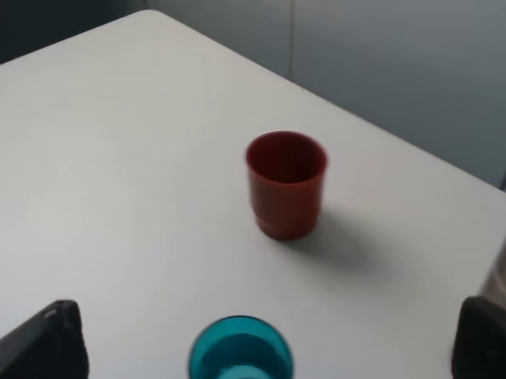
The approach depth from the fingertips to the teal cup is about nineteen centimetres.
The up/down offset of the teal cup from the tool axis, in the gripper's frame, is eighteen centimetres down.
